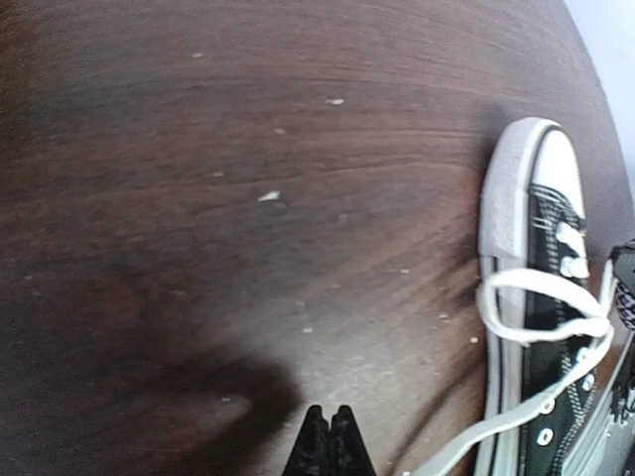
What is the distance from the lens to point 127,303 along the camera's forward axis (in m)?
0.081

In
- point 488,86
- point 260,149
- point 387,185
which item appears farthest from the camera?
point 488,86

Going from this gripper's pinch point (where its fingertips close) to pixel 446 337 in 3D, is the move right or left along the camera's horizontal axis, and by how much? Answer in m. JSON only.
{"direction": "right", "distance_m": 0.053}

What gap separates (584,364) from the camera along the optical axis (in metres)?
0.121

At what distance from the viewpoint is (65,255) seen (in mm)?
73

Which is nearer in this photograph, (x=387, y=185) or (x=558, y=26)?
(x=387, y=185)

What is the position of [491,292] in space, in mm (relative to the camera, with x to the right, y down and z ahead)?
(73, 19, 134)

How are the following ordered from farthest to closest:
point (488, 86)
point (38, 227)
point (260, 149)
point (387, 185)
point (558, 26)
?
1. point (558, 26)
2. point (488, 86)
3. point (387, 185)
4. point (260, 149)
5. point (38, 227)

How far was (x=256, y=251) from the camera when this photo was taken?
0.101 meters

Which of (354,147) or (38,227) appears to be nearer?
(38,227)

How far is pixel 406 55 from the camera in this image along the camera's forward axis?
0.141 metres

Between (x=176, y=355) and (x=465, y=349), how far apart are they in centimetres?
12.5

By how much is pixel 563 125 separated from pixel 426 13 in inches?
7.09

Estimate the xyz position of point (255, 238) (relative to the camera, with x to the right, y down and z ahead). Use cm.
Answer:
(-2.2, -0.3, 10.1)

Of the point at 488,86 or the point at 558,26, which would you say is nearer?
the point at 488,86

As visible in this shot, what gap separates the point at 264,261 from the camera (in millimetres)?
102

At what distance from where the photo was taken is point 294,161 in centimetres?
10.9

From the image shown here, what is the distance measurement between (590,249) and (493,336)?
19.8cm

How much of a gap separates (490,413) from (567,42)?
46.9 cm

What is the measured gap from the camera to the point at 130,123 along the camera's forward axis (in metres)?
0.084

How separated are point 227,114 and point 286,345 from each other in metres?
0.077

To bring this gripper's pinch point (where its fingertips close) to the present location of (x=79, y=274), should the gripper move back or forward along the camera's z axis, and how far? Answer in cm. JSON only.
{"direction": "back", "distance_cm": 1.8}

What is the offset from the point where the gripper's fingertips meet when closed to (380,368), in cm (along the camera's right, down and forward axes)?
(1.9, -0.7, 2.7)

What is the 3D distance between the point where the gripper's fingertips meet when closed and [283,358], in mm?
25

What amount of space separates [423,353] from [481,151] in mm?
110

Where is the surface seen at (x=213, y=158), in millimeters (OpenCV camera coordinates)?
(-35, -28, 96)

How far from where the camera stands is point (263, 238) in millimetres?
102
